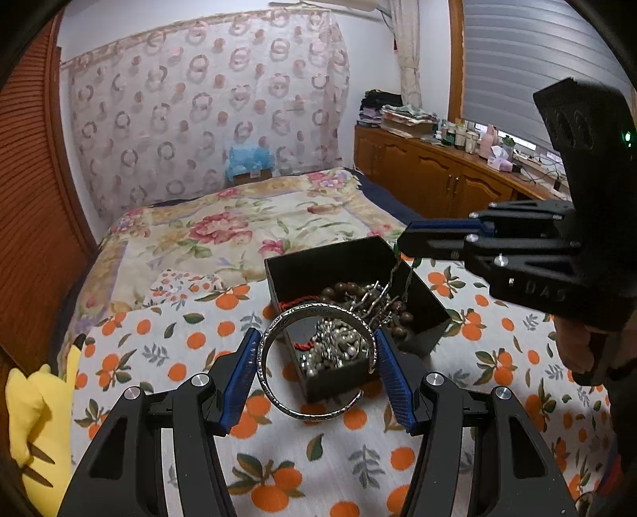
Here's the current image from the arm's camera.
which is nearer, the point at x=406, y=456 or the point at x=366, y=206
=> point at x=406, y=456
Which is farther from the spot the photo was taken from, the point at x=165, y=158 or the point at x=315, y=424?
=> point at x=165, y=158
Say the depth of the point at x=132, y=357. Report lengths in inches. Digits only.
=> 7.8
